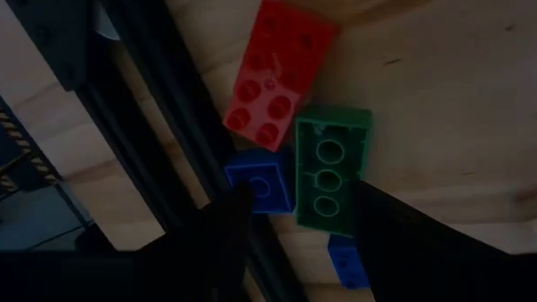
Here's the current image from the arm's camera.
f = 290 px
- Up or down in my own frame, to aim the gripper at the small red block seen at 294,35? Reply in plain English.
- For pointing at the small red block seen at 294,35, the required vertical shift in the gripper's frame is up.
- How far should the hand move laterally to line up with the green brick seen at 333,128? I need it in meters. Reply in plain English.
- Measured left/right from the fingertips, the green brick seen at 333,128 sits 0.015 meters right.
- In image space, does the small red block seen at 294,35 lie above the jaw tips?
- Yes.
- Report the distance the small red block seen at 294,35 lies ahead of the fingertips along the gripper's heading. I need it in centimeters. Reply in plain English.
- Only counting the approach direction, the small red block seen at 294,35 is forward of the fingertip plane by 2.6 centimeters.
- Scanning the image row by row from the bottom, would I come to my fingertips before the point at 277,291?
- No.
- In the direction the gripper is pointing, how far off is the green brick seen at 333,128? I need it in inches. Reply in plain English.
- The fingertips would draw level with the green brick seen at 333,128 after a forward move of 1.2 inches.
